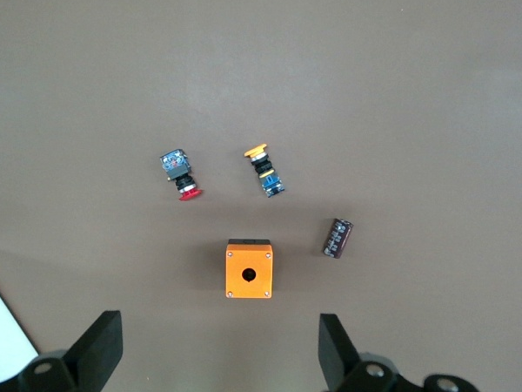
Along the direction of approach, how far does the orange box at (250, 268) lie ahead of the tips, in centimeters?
Approx. 36.4 cm.
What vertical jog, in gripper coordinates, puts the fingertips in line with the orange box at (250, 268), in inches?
Move the gripper 3.7 in down.
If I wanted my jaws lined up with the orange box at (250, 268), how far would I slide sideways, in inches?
0.8 in right, roughly.
